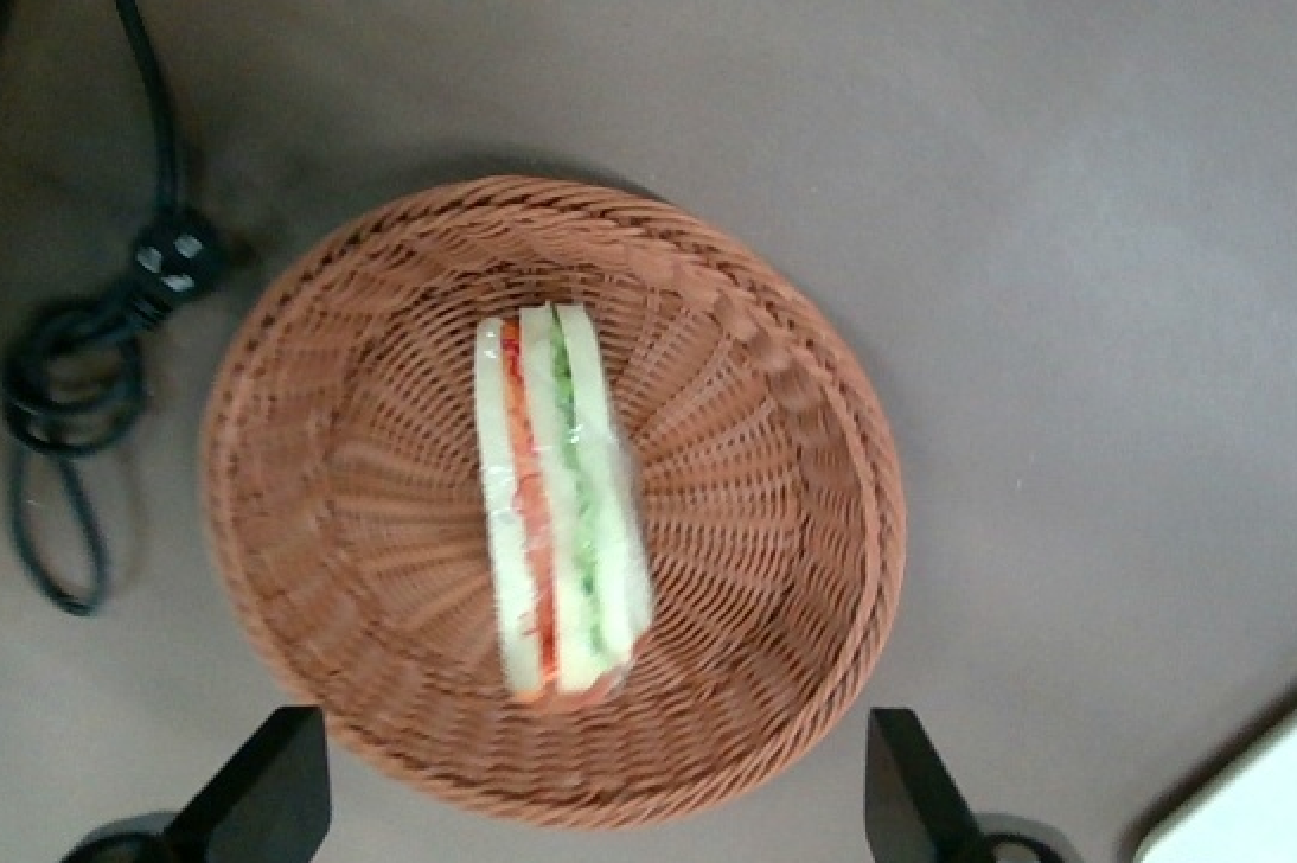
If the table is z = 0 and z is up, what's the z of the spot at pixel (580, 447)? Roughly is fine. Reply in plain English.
It's 8 centimeters up.
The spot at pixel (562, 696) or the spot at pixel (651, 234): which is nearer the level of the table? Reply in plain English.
The spot at pixel (651, 234) is lower.
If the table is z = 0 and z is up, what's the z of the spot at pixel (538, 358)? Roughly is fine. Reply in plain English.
It's 5 centimeters up.
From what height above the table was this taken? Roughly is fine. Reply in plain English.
It's 39 centimeters up.
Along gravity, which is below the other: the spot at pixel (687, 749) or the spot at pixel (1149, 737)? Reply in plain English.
The spot at pixel (1149, 737) is lower.
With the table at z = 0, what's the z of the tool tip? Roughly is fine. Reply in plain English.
I'd estimate 25 centimeters.
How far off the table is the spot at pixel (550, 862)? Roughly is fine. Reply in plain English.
It's 0 centimeters up.
